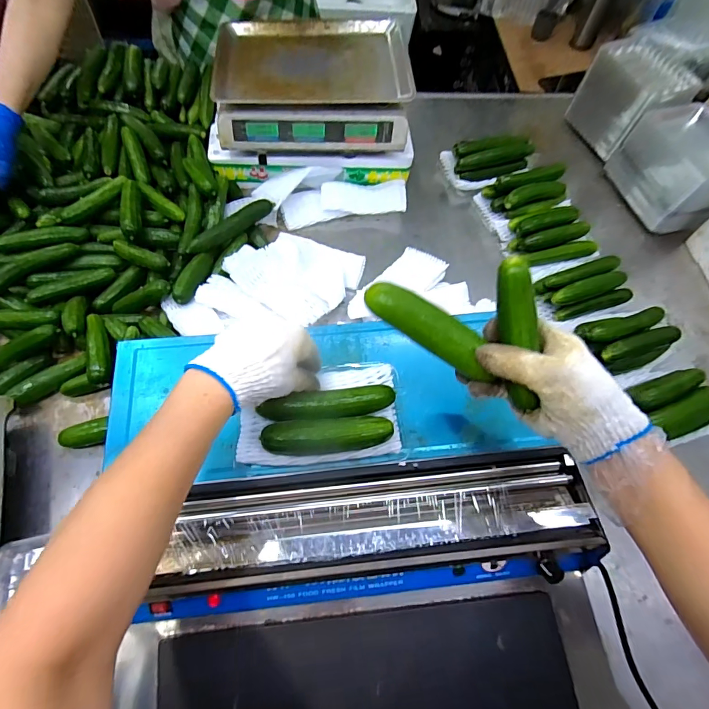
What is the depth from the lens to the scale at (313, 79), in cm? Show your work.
Edge pixels: (211, 88), (415, 85)
True size parallel to the image plane ≈ 39.2 cm
Apparent size = √((415 − 211)² + (88 − 85)²) = 204 px
Focal length ≈ 400 px
Depth = focal length × true size / apparent size = 400 × 39.2 / 204 = 76.9 cm
